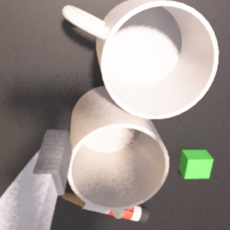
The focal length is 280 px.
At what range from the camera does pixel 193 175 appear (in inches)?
13.06

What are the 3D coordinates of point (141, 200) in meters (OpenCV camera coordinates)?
(0.023, 0.074, 0.247)

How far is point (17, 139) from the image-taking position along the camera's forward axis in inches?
12.38

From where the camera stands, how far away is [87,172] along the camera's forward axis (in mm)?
277

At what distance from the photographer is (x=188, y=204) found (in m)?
0.381

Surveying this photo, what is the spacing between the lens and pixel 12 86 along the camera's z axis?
290 mm

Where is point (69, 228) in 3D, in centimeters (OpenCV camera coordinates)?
(-5.9, 14.7, 37.4)

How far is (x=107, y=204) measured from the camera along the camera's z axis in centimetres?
24.9

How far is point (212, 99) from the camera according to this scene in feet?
1.053

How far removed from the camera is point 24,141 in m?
0.316

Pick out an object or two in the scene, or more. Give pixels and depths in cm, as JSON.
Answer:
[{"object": "block", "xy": [195, 164], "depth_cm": 32.5}, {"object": "marker", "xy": [129, 213], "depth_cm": 35.3}, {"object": "mug", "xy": [152, 55], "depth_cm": 28.8}]

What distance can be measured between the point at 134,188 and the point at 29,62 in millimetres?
161
